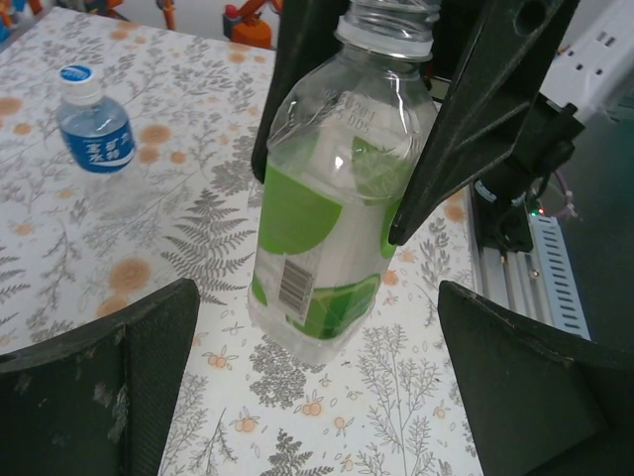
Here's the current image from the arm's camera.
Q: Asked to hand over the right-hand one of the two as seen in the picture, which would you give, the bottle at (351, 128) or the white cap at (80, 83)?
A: the bottle
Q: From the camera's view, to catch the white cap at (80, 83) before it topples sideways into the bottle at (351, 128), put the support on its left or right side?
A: right
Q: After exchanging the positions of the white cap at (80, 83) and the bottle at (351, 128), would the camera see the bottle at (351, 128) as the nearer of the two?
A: no
